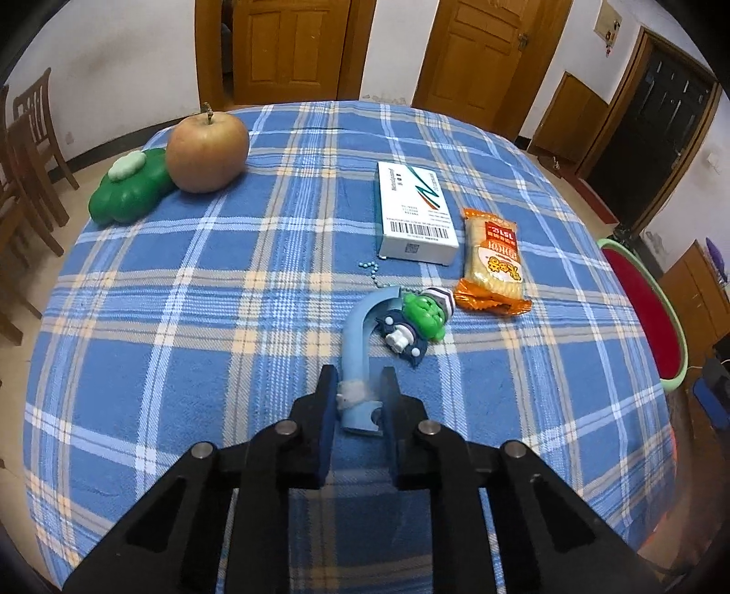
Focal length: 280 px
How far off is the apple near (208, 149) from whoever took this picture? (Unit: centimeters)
15.1
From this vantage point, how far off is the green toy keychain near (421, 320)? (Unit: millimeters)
134
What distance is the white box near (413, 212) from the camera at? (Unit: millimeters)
173
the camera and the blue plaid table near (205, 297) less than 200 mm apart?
Yes.
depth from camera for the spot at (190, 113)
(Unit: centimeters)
118.1
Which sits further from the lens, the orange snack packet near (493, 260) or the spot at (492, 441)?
orange snack packet near (493, 260)
